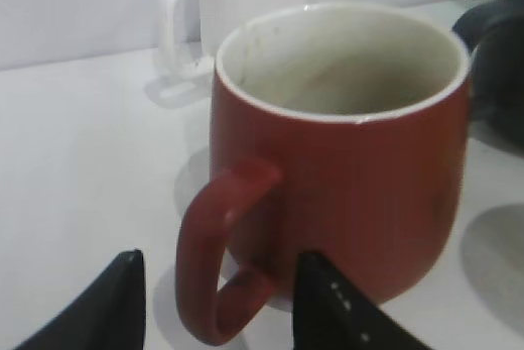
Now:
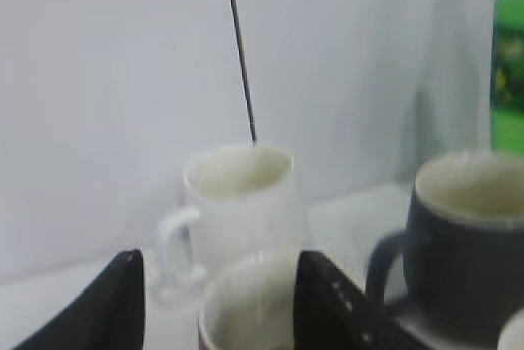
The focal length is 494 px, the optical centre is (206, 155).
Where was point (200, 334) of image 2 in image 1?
[216, 76]
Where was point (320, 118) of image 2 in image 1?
out of view
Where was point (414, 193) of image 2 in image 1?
out of view
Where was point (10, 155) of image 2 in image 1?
out of view
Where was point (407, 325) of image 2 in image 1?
[468, 135]
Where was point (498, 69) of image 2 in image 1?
out of view
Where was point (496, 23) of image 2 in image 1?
out of view
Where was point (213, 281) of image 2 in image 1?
[236, 31]
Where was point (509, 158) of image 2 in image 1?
out of view
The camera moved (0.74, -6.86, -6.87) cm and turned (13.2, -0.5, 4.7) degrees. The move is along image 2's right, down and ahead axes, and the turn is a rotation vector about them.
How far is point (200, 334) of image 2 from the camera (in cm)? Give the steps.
Same point in image 1: (216, 76)
Lens distortion: small
Corrected for the turn = (216, 76) rotated by (-13.2, 0.5, -4.7) degrees = (218, 190)
Parallax in y = 190 - 334 = -144 px
Pixels from centre = 190 - 155 = 35 px
Depth = (focal length × move down - pixels from centre × move ahead) / parallax = (494 × (-6.86) - 35 × (-6.87)) / (-144) = (-3388.84 - (-240.45)) / (-144) = -3148.39 / (-144) = 21.9 cm
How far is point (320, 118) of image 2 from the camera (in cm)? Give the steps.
Same point in image 1: out of view, so can't triangulate
Depth by eye ≈ 42.5 cm
